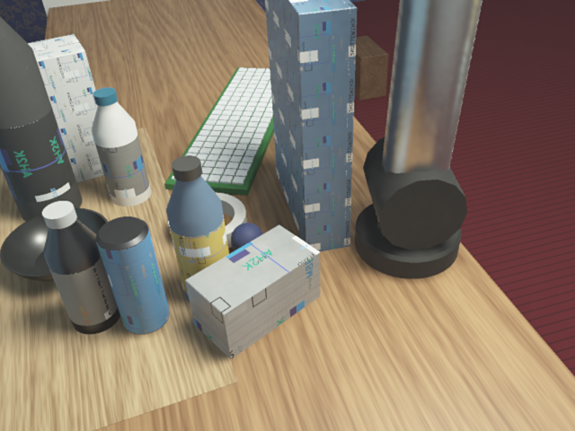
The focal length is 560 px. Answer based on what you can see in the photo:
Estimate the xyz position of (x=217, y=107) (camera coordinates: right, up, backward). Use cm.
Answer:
(-12.8, 20.0, -104.2)

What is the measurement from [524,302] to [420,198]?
50.25 inches

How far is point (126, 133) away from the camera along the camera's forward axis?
0.77m

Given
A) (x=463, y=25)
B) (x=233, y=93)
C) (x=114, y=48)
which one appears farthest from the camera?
(x=114, y=48)

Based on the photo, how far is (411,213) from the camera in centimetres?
63.7

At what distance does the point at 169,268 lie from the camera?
0.72 meters

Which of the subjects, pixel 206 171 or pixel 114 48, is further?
pixel 114 48

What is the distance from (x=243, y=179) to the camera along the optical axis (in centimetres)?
84.9

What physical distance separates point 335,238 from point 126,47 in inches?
34.70

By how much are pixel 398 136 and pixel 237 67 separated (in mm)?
660

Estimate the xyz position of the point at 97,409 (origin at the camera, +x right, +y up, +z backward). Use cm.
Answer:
(-18.9, -19.4, -56.4)

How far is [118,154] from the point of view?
0.78 m

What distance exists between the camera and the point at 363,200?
2.698 ft

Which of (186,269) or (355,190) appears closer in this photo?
(186,269)

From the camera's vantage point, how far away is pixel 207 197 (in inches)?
23.33

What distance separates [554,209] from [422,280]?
63.84 inches

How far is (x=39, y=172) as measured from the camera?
76.2cm
